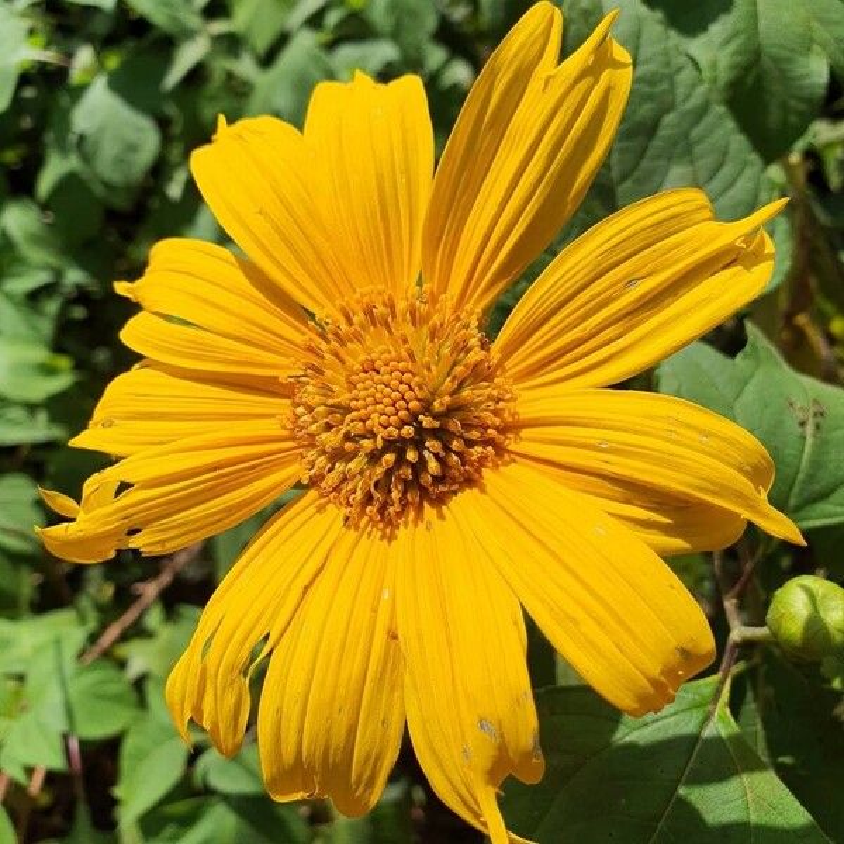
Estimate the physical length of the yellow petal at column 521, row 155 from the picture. 44 mm.
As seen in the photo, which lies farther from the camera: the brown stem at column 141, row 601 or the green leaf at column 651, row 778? The brown stem.
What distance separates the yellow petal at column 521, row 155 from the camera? 222 mm.
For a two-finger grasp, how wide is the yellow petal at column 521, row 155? 20 mm.
